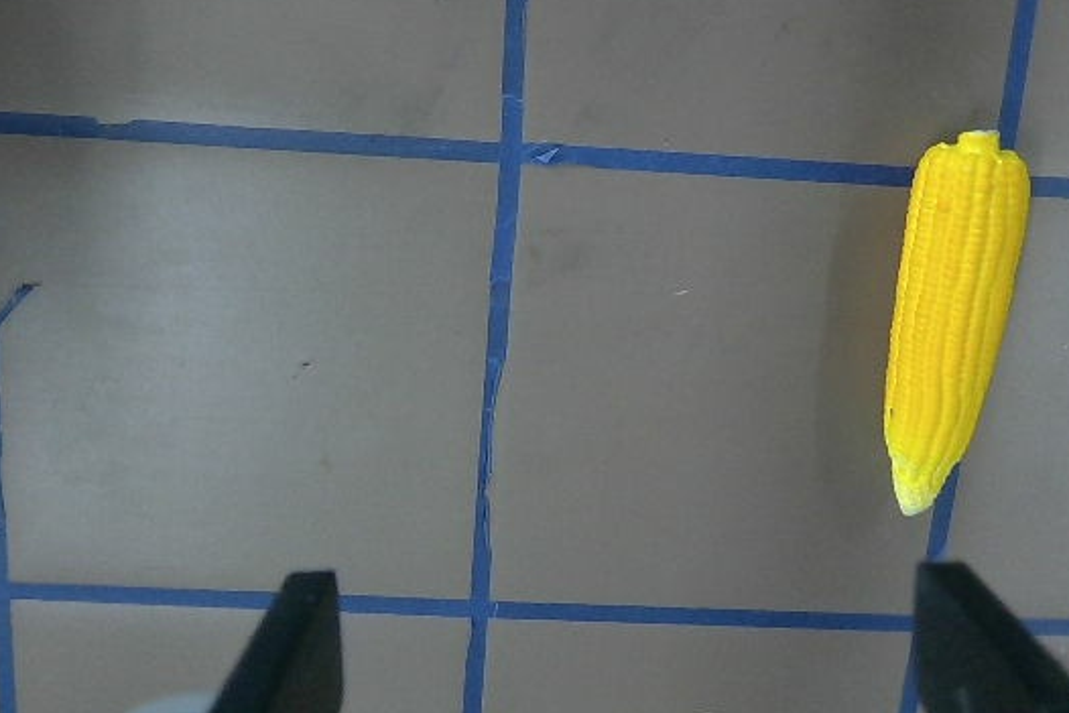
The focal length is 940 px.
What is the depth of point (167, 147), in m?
0.436
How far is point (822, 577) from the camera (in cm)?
49.8
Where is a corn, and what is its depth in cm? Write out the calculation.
Pixel: (968, 204)
Endpoints: (924, 509), (979, 133)
Apparent size = √((979 − 924)² + (509 − 133)²) = 380 px
Physical size ≈ 18.3 cm
Distance from the camera = focal length × physical size ÷ apparent size = 940 × 18.3 ÷ 380 = 45.3 cm
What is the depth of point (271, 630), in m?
0.125
